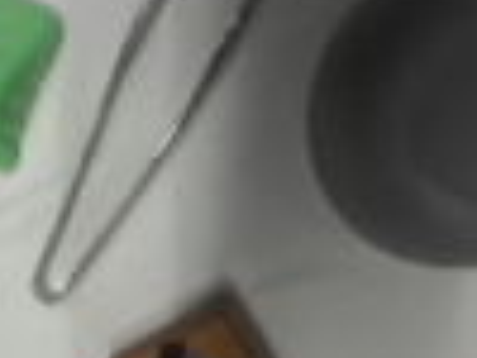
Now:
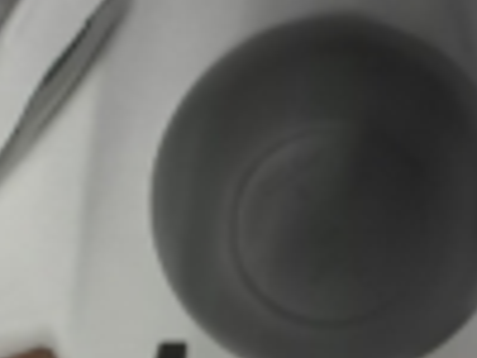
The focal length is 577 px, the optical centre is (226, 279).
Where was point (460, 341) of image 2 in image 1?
out of view
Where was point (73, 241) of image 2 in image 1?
[241, 191]
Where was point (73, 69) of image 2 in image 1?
[232, 37]
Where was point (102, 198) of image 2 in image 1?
[263, 148]
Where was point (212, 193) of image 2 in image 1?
[390, 110]
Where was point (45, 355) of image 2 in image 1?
[229, 299]
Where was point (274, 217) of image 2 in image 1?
[450, 118]
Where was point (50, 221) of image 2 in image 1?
[218, 178]
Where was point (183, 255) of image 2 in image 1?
[367, 171]
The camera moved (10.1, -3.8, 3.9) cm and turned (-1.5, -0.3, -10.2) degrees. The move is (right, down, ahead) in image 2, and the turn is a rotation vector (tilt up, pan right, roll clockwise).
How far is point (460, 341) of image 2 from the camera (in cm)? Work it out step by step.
In image 1: out of view, so can't triangulate
Estimated depth ≈ 29.1 cm
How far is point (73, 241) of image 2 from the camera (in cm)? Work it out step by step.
In image 1: (241, 191)
Lens distortion: small
Corrected for the turn = (241, 191) rotated by (1.5, 0.3, 10.2) degrees = (261, 180)
Shift in x = 261 - 73 = 188 px
Pixels from centre = 261 - 226 = 35 px
Depth = (focal length × move right - pixels from centre × move ahead) / shift = (577 × 10.1 - 35 × 3.9) / 188 = (5827.7 - 136.5) / 188 = 5691.2 / 188 = 30.3 cm
